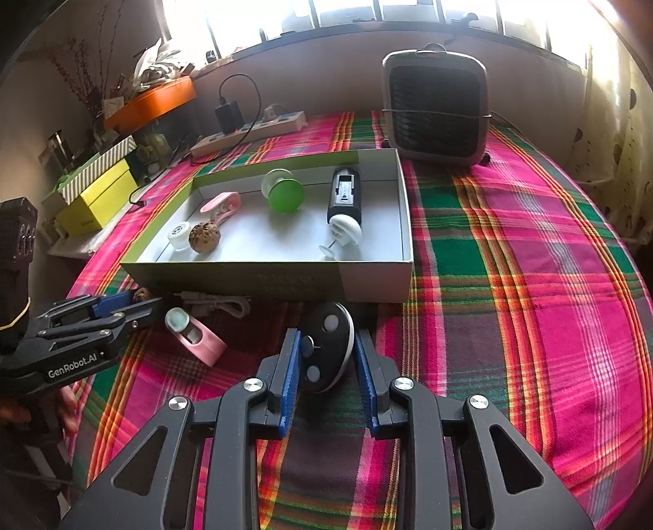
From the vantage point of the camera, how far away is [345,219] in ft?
0.539

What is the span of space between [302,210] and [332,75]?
441 mm

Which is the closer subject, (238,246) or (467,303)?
(467,303)

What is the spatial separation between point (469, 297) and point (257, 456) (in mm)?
151

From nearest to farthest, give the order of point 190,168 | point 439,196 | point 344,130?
point 439,196 < point 344,130 < point 190,168

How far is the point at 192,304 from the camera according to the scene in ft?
0.532

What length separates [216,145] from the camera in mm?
444

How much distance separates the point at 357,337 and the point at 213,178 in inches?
10.00

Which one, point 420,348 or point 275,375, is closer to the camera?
point 275,375

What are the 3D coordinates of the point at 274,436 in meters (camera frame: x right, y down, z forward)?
(-0.015, 0.051, 0.065)

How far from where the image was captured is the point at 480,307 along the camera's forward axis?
0.131 metres

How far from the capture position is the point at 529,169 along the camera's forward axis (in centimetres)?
22.4

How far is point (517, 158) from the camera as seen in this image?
248 millimetres

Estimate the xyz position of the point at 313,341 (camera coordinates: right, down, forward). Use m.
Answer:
(-0.005, 0.032, 0.116)

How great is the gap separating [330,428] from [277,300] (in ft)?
0.288

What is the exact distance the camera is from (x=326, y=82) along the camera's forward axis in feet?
1.468

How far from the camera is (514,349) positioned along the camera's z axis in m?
0.108

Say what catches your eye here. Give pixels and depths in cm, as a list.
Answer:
- shallow green-edged box (265,281): 14.7 cm
- pale cap (177,319): 14.0 cm
- grey heater (437,106): 19.2 cm
